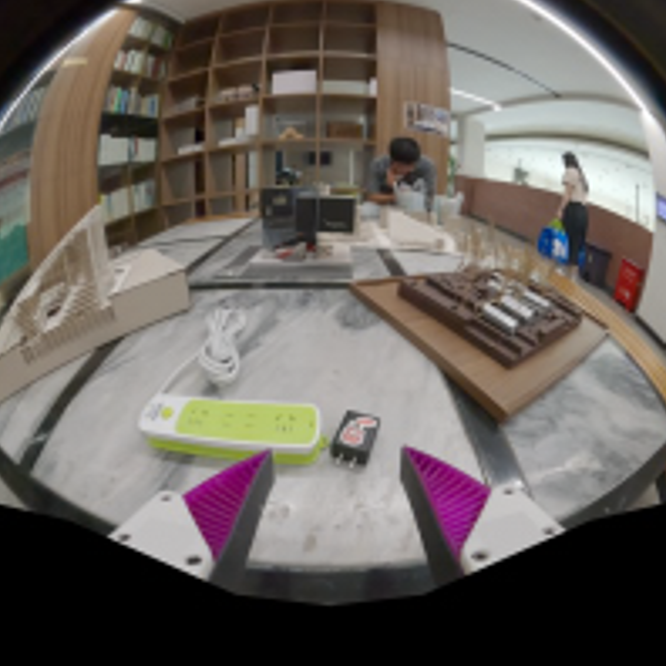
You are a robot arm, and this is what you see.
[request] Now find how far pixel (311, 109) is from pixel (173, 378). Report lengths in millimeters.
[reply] 3372mm
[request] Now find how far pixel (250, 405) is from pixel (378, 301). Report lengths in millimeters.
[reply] 335mm
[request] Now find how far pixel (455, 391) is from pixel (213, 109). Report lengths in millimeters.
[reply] 3280mm
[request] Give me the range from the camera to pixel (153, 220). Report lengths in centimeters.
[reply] 253.2cm
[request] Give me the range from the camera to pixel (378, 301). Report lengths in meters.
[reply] 0.548m
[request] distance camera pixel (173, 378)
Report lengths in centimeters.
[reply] 35.6cm
